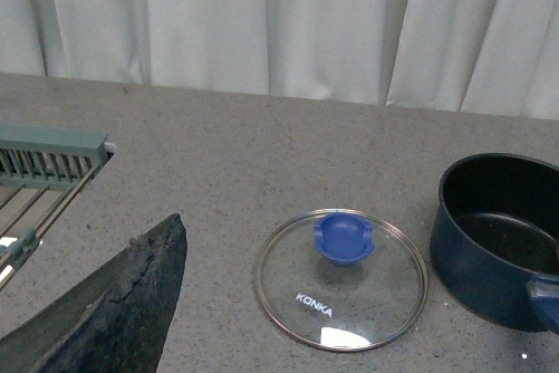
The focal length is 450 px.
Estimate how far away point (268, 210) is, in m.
0.517
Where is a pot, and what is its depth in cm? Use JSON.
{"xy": [504, 203], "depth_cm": 51.0}
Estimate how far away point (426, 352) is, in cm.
37.9
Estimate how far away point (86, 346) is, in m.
0.064
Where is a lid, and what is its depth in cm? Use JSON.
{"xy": [341, 277], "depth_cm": 43.9}
